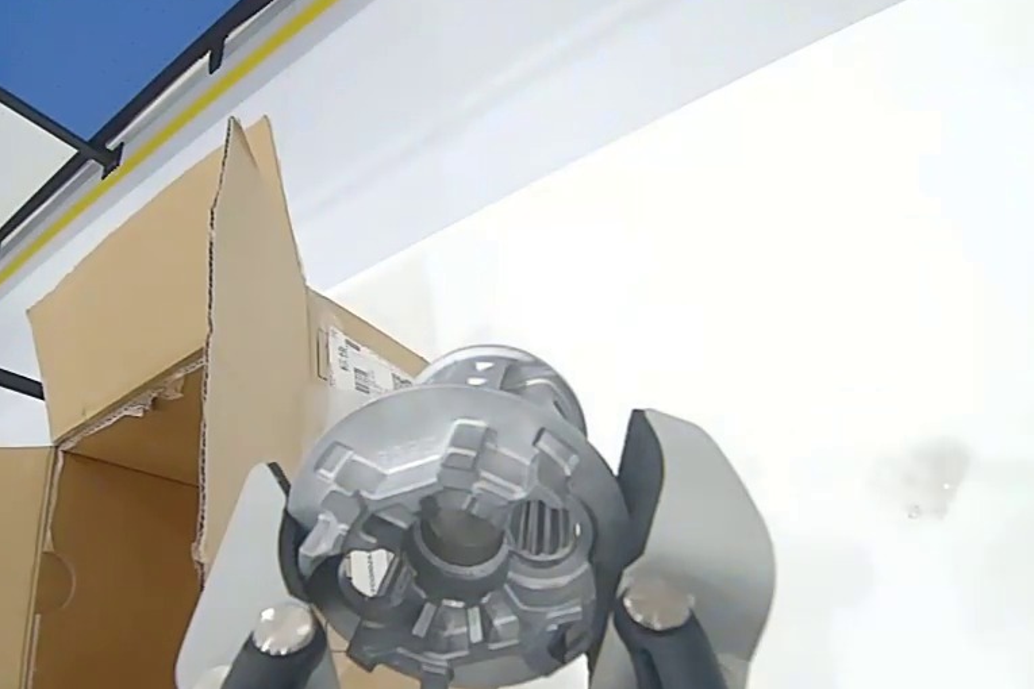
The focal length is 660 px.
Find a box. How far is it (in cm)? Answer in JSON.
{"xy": [30, 585], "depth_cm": 48.7}
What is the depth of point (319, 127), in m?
1.97
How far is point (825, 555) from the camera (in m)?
0.34
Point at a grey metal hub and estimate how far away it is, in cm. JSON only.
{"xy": [475, 477], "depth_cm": 10.3}
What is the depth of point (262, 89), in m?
2.23
